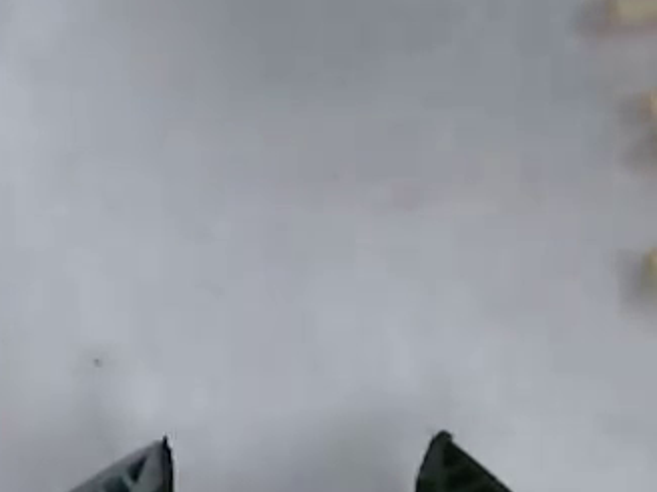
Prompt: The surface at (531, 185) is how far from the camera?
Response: roughly 0.133 metres

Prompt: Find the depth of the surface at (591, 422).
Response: roughly 0.128 metres

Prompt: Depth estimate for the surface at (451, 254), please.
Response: roughly 0.134 metres

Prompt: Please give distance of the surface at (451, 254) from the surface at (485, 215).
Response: roughly 0.007 metres

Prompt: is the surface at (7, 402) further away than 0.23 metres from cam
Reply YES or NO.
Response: NO

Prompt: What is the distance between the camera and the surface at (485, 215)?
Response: roughly 0.134 metres

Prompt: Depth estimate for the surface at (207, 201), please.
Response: roughly 0.140 metres

